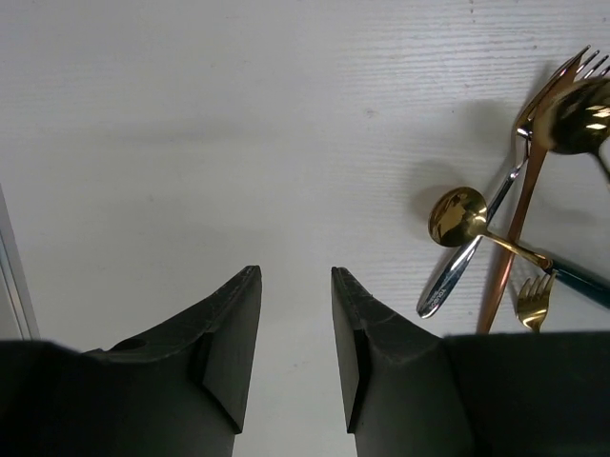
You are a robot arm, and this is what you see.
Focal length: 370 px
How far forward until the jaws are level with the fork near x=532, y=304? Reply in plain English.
4.7 centimetres in the pointing direction.
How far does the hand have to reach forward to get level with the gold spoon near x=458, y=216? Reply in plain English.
That'd be 6.5 centimetres.
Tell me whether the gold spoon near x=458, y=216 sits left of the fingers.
nope
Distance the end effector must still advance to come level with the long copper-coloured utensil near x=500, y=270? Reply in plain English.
Looks like 6.2 centimetres.
